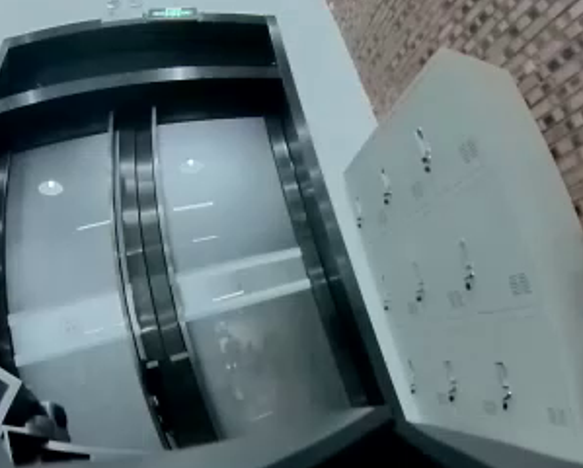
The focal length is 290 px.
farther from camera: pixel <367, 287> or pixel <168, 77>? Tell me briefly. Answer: Probably pixel <168, 77>.
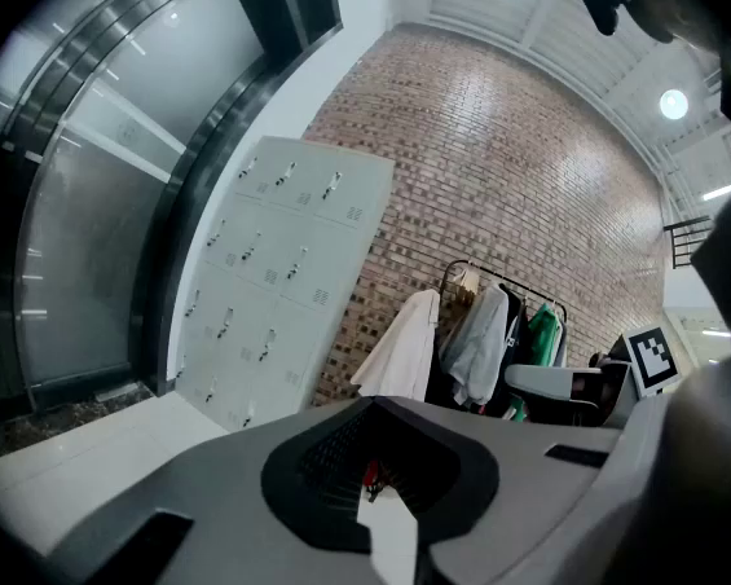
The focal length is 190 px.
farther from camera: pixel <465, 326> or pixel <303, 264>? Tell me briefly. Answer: Probably pixel <465, 326>.
